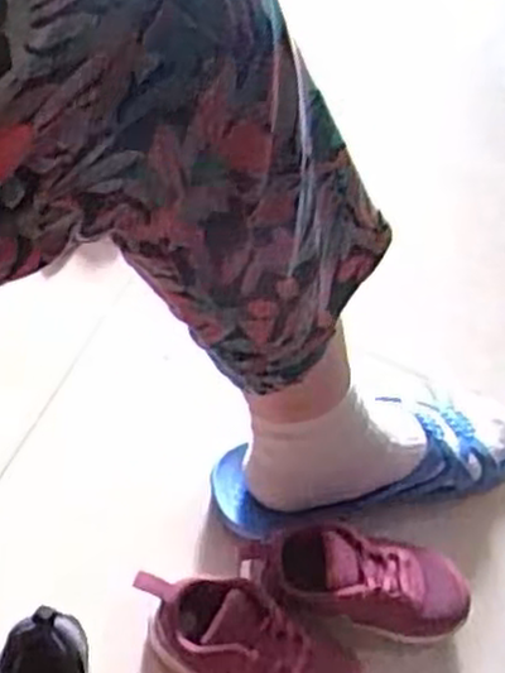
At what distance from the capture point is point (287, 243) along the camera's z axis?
19.87 inches

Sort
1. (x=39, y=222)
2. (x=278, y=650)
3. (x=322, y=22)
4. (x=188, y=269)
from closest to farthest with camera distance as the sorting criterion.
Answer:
1. (x=39, y=222)
2. (x=188, y=269)
3. (x=278, y=650)
4. (x=322, y=22)

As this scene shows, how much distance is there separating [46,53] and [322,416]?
1.230ft

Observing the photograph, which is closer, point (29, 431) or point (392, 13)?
point (29, 431)

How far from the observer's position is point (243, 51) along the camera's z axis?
16.03 inches

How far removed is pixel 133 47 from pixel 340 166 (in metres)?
0.20

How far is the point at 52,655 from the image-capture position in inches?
24.51

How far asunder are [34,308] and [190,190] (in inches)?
15.13

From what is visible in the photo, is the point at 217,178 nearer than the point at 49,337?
Yes

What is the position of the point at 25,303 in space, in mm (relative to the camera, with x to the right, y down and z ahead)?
(-193, -28, 782)

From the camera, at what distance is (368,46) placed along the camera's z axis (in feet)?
5.60

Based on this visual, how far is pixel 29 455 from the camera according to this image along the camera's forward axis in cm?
79.5

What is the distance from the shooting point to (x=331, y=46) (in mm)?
1688

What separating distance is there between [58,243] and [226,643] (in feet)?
1.12

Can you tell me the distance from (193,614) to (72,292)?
30.2cm

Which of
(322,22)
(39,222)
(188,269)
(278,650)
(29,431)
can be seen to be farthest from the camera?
(322,22)

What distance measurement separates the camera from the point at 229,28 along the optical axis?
398 millimetres

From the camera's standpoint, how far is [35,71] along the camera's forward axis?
1.181 ft

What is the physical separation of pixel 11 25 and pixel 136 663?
0.50 meters

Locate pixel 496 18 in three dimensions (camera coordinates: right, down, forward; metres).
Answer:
(0.435, -0.569, 1.665)

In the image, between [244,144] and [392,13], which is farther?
[392,13]

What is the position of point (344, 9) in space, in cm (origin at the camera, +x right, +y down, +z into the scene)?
(16.4, -58.7, 165.3)

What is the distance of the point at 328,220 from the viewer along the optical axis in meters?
0.55
